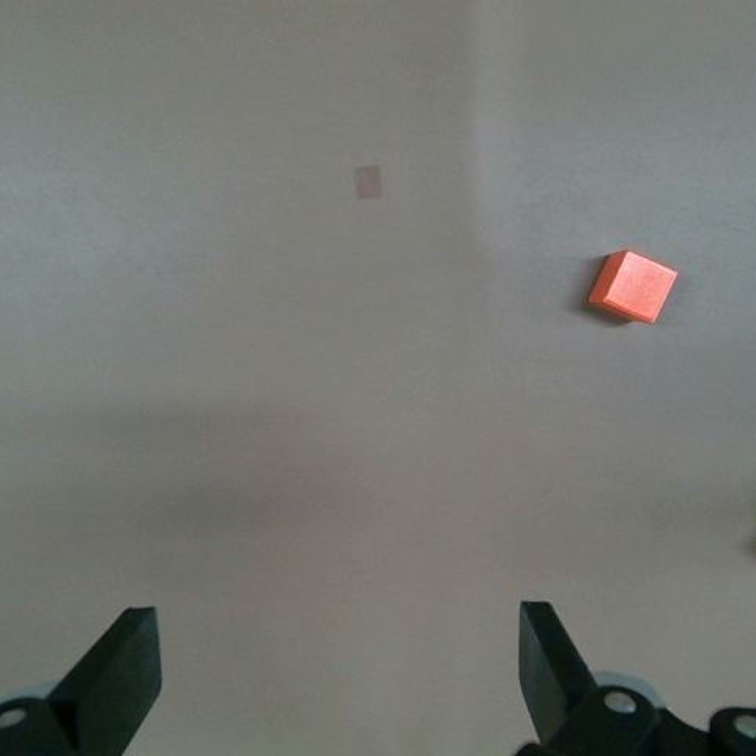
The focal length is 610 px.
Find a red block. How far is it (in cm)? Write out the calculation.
Pixel: (633, 284)
Edges: (602, 272), (664, 301)
Apparent size = √((664 − 602)² + (301 − 272)²) = 68 px
Physical size ≈ 5.7 cm
Depth = focal length × physical size ÷ apparent size = 610 × 5.7 ÷ 68 = 51.1 cm
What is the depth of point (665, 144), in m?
0.549
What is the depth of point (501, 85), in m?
0.548
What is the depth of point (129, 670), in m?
0.139
